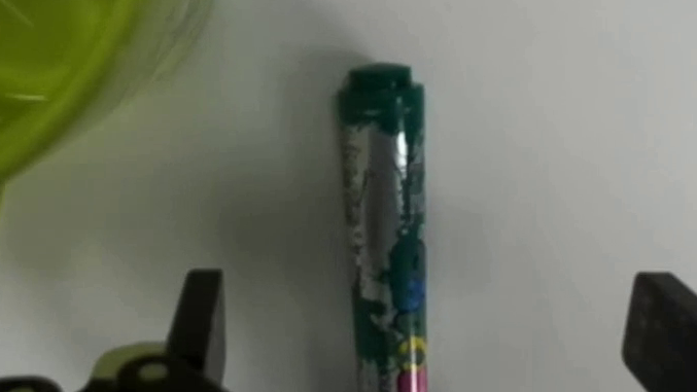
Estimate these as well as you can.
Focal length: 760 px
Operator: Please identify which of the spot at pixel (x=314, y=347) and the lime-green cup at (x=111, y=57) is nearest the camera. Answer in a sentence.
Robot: Of the spot at pixel (x=314, y=347) and the lime-green cup at (x=111, y=57), nearest the camera position is the lime-green cup at (x=111, y=57).
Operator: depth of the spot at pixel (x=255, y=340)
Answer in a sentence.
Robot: The distance between the lens and the spot at pixel (x=255, y=340) is 19.4 cm.
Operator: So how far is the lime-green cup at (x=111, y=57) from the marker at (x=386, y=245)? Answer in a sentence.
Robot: The distance separating the lime-green cup at (x=111, y=57) and the marker at (x=386, y=245) is roughly 10.1 cm.
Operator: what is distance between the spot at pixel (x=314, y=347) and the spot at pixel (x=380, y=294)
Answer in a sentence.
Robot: The straight-line distance between the spot at pixel (x=314, y=347) and the spot at pixel (x=380, y=294) is 3.0 cm.
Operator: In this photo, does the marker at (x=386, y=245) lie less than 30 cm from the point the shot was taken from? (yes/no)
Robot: Yes
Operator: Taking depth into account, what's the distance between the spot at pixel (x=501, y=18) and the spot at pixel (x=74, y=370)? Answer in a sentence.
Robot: A string stretched from the spot at pixel (x=501, y=18) to the spot at pixel (x=74, y=370) would measure 13.9 cm.
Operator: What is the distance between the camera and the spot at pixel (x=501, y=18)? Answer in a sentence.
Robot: In this image, the depth of the spot at pixel (x=501, y=18) is roughly 18.2 cm.
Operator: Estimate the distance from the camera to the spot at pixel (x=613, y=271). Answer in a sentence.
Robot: Looking through the camera, the spot at pixel (x=613, y=271) is about 19.9 cm away.
